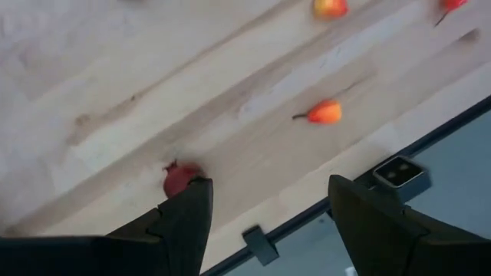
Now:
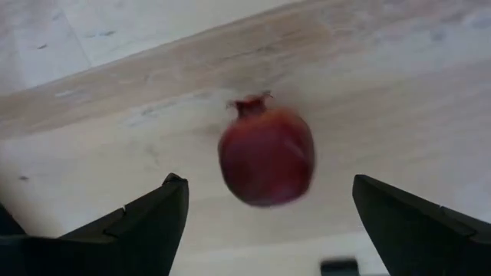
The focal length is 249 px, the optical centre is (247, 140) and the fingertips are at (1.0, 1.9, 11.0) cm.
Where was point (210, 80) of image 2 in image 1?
[152, 161]
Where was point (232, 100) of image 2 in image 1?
[164, 166]
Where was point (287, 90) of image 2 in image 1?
[185, 154]
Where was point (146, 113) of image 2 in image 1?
[127, 185]
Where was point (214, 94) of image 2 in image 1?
[155, 167]
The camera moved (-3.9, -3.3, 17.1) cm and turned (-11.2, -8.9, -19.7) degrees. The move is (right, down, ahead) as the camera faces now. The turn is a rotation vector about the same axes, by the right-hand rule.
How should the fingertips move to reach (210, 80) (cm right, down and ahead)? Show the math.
Match in image 1: (152, 161)
Lens distortion: small
Without the rotation = (152, 161) rotated by (11.2, 8.9, 19.7) degrees = (199, 87)
Shift in x = 199 - 210 = -11 px
Pixels from centre = 199 - 247 = -48 px
Depth = (focal length × move right - pixels from centre × move ahead) / shift = (249 × (-3.9) - (-48) × 17.1) / (-11) = (-971.1 - (-820.8)) / (-11) = -150.3 / (-11) = 13.7 cm
Right of the camera = (x - centre x) × depth / focal length = (210 - 247) × 13.7 / 249 = -2.0 cm
Down from the camera = (y - centre y) × depth / focal length = (80 - 140) × 13.7 / 249 = -3.3 cm
From the fingertips = (right, down, depth) - fingertips = (-2.0, -3.3, 13.7) - (1.0, 1.9, 11.0) = (-3.0, -5.2, 2.7) cm
Would the fingertips close on that exact spot? no
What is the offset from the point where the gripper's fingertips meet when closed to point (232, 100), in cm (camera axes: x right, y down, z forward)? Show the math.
Match in image 1: (164, 166)
Lens distortion: small, but there's too little parallax to triangulate reliably
Depth by eye ≈ 13.5 cm
Right of the camera = (x - centre x) × depth / focal length = (232 - 247) × 13.5 / 249 = -0.8 cm
Down from the camera = (y - centre y) × depth / focal length = (100 - 140) × 13.5 / 249 = -2.2 cm
From the fingertips = (right, down, depth) - fingertips = (-0.8, -2.2, 13.5) - (1.0, 1.9, 11.0) = (-1.8, -4.1, 2.5) cm
Would the fingertips close on that exact spot? no
